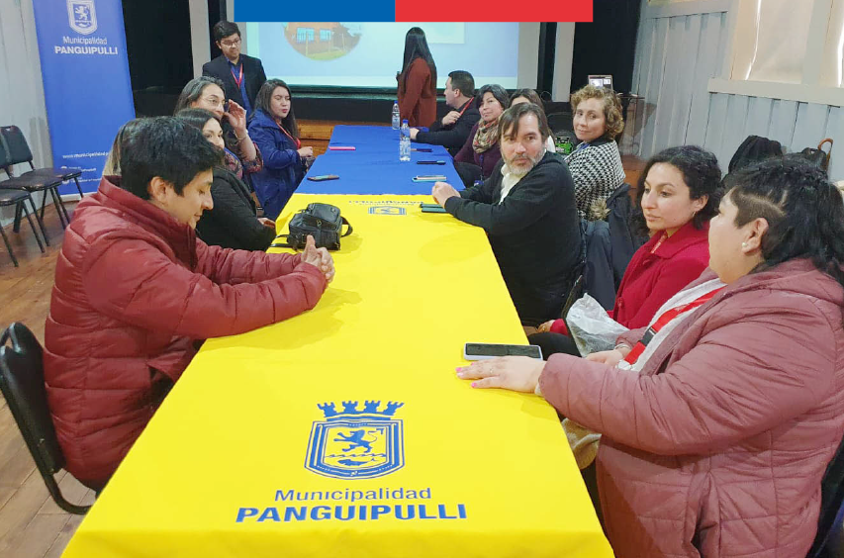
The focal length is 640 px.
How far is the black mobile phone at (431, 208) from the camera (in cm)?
270.8
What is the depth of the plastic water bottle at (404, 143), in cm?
426.6
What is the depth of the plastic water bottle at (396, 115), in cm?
570.3
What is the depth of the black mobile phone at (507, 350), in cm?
135.0
